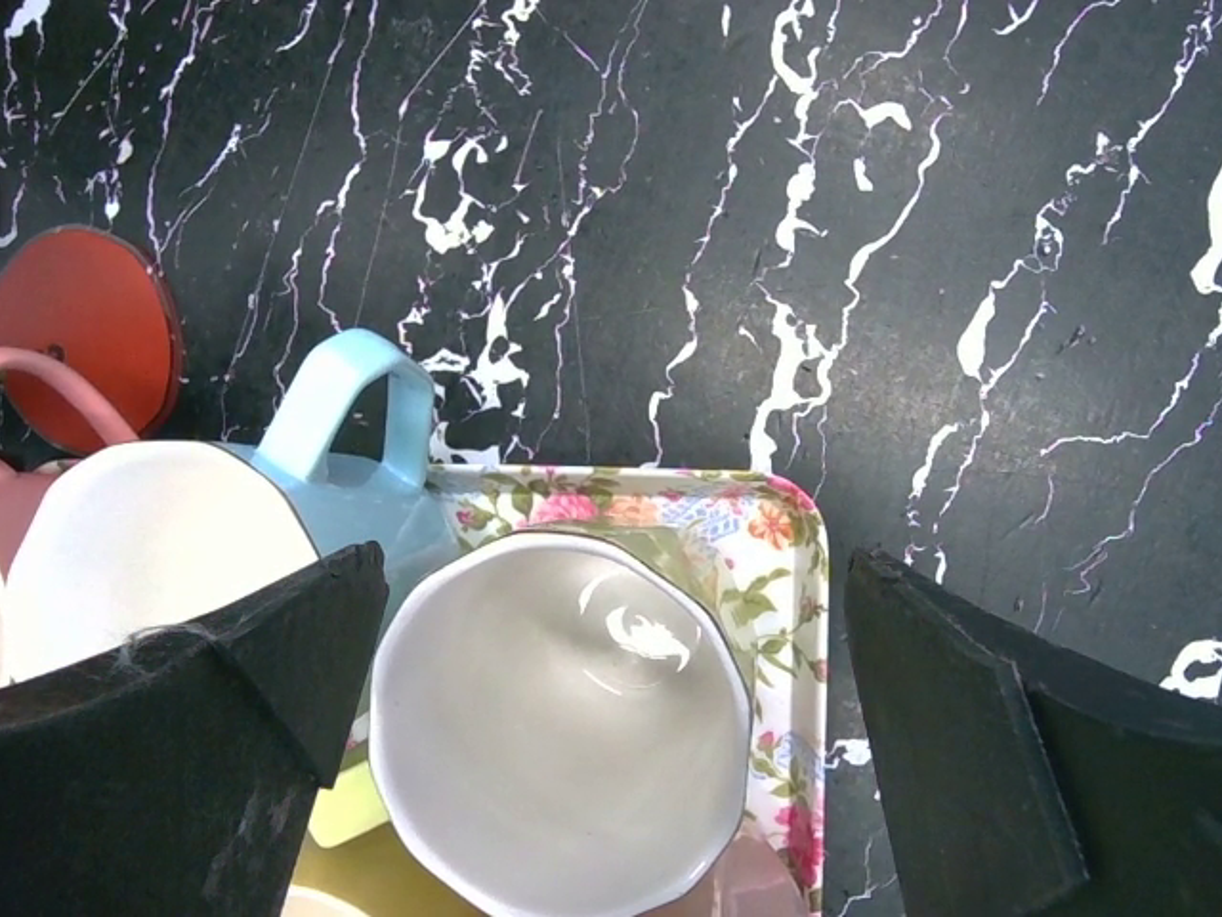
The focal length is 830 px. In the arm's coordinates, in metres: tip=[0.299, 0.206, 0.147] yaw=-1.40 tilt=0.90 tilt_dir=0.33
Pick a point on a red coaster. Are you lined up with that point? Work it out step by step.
Red coaster: at (79, 306)
Where the gripper would land, going straight down: (626, 555)
Offset right in the image ≈ -0.234 m
Offset up in the image ≈ 0.082 m
Image right, in the arm's axes = (cos(yaw), sin(yaw)) = (cos(-1.40), sin(-1.40)) = (0.170, -0.985)
Image up, in the arm's axes = (-sin(yaw), cos(yaw)) = (0.985, 0.170)
Move = offset right × image right + offset up × image up = -0.234 × (0.170, -0.985) + 0.082 × (0.985, 0.170) = (0.041, 0.244) m
New position = tip + move = (0.299, 0.206) + (0.041, 0.244) = (0.340, 0.450) m
Length of the move = √(0.041² + 0.244²) = 0.247 m
Lined up (within 0.02 m)? 0.247 ≥ 0.02, so no
